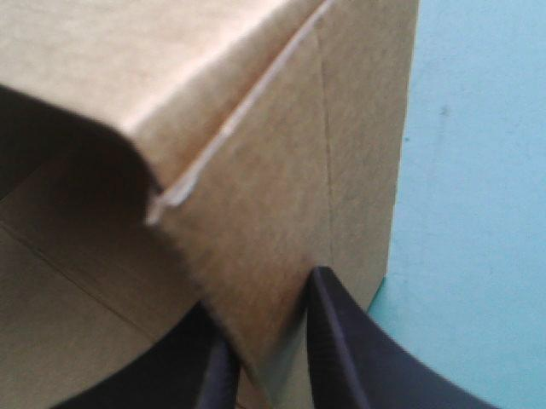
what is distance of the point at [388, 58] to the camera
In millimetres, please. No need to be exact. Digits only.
109
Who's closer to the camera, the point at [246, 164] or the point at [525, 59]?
point at [246, 164]
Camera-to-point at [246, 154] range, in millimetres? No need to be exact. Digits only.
63
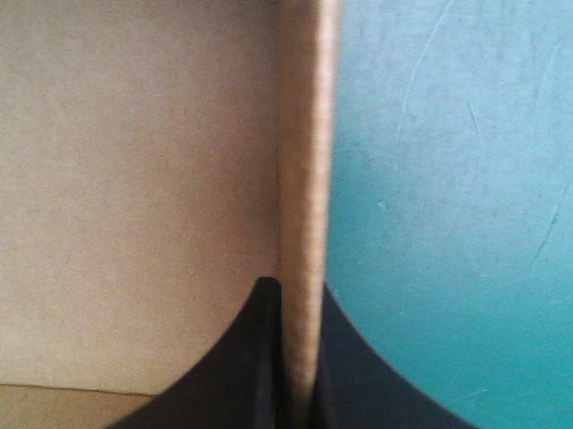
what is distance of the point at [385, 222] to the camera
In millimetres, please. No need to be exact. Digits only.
178
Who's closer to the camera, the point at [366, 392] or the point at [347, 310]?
point at [366, 392]
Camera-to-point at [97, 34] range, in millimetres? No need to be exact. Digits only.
159
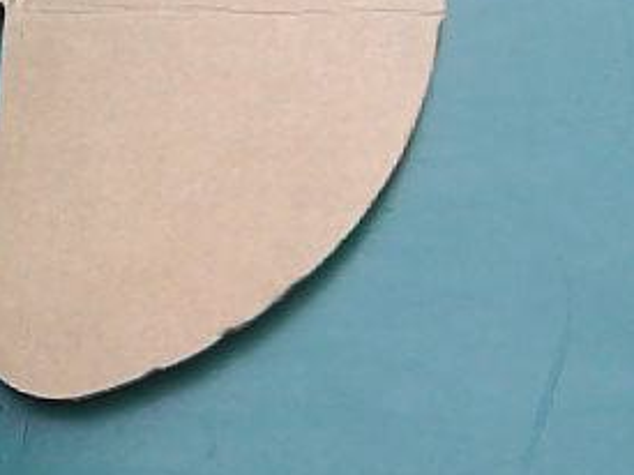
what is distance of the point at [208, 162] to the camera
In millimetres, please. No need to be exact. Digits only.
241
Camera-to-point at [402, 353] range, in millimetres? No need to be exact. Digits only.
226
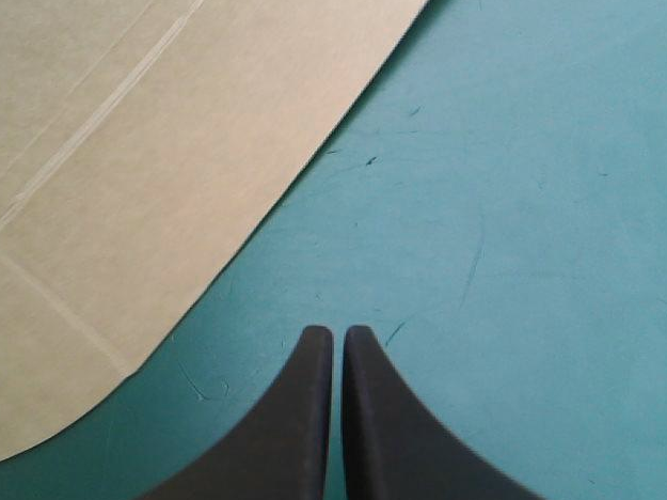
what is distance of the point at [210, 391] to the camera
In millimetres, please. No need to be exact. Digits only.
212
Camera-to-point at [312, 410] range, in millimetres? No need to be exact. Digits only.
84
